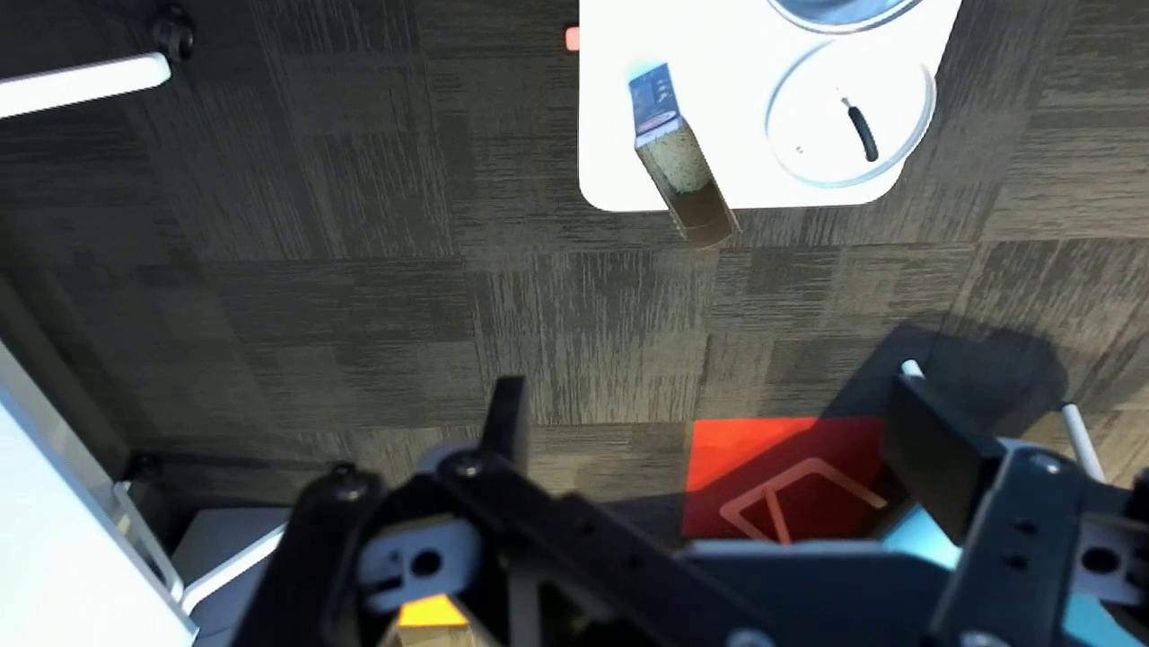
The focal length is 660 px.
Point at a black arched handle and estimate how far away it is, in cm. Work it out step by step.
Pixel: (851, 110)
Edges: (852, 106), (874, 160)
Size in pixels = sqrt((874 - 852)^2 + (160 - 106)^2) = 58 px
True size: about 5.4 cm
Depth = focal length * true size / size in pixels = 660 * 5.4 / 58 = 61.4 cm
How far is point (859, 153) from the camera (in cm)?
69.7
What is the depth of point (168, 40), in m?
1.163
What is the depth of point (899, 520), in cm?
185.9
